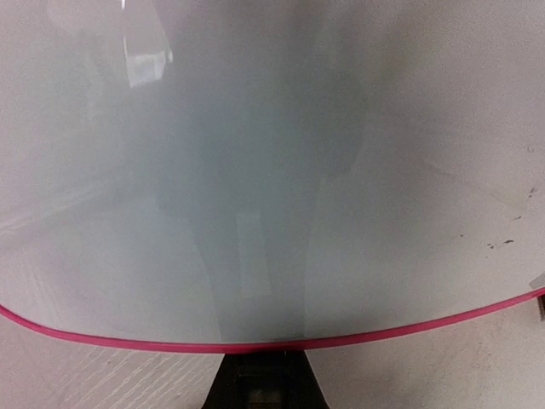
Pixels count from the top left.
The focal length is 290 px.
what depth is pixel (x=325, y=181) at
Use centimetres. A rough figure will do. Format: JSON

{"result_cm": 13}

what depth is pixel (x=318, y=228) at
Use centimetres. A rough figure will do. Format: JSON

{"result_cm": 12}

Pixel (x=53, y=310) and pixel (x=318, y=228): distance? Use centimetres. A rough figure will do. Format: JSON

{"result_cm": 13}

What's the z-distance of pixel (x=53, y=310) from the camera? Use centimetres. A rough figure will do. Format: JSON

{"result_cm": 11}

